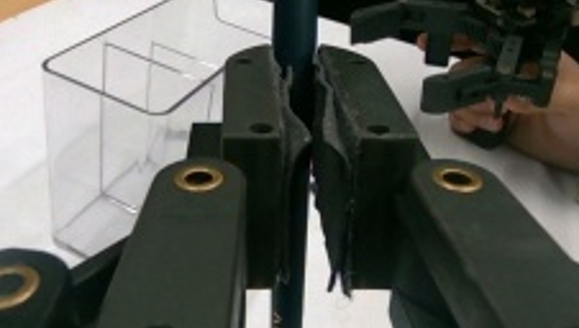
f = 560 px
the spot at (106, 19)-the spot at (211, 270) closer to camera = spot at (211, 270)
lens-to-spot at (219, 180) distance (millimetres) = 76
the spot at (211, 16) distance from lens (millimetres) = 323
depth margin the spot at (336, 11) over the spot at (485, 219) (millimetres) = 874
